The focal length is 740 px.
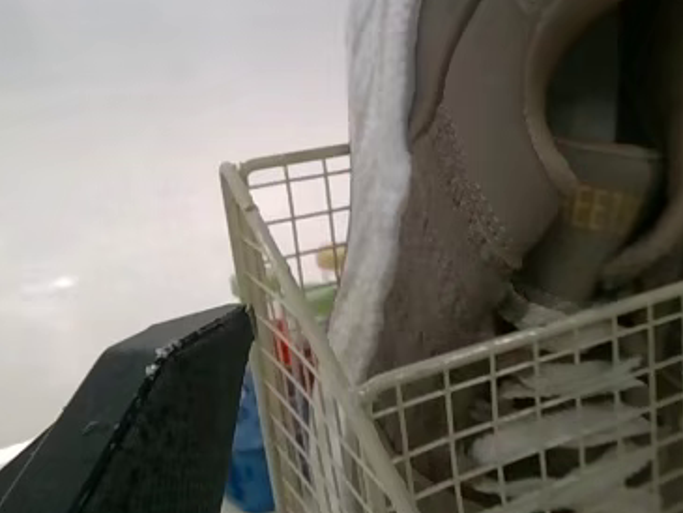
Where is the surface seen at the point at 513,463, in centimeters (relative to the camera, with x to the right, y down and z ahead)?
(4.8, 5.7, 20.0)

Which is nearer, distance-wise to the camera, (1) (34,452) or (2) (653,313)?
(1) (34,452)

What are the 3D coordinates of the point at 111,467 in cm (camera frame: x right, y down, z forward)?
(-1.9, 1.8, 6.6)

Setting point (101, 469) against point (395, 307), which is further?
point (395, 307)

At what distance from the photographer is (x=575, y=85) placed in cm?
18.6

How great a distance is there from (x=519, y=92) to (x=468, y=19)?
2.6cm

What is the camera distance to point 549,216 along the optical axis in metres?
0.164

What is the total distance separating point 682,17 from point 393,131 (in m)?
0.078

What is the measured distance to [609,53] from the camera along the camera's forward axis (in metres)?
0.186

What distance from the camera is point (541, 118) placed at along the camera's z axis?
16.1 cm

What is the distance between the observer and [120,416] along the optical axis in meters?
0.069

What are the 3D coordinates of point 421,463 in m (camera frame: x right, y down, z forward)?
(0.022, 0.055, 0.196)

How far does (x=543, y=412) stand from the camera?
0.194 m

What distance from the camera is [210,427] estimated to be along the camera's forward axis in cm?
8.4

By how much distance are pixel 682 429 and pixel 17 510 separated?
0.701ft

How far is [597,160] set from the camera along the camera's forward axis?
0.180 meters

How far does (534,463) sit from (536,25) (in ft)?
0.388

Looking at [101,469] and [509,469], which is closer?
[101,469]

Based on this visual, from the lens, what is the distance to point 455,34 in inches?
7.03

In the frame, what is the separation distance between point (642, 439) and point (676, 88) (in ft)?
0.336
